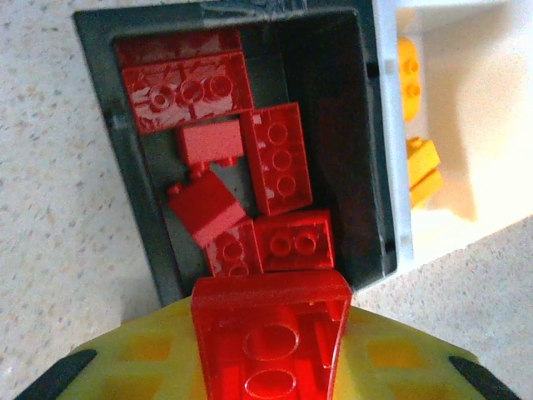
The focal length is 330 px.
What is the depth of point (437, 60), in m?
0.25
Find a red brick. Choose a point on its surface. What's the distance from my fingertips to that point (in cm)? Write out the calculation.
Where the fingertips would meet: at (270, 318), depth: about 9.3 cm
Red brick: at (271, 321), depth: about 6.1 cm
Forward = object depth - fingertip depth = 6.1 - 9.3 = -3.2 cm
Right of the fingertips: about 0.0 cm
Down from the fingertips: about -1.1 cm
Straight-line distance = sqrt(forward^2 + right^2 + down^2) = sqrt((-3.2)^2 + 0.0^2 + (-1.1)^2) = 3.4 cm
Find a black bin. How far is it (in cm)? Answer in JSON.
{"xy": [133, 204], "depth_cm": 12.3}
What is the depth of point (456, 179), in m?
0.23
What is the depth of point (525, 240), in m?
0.35
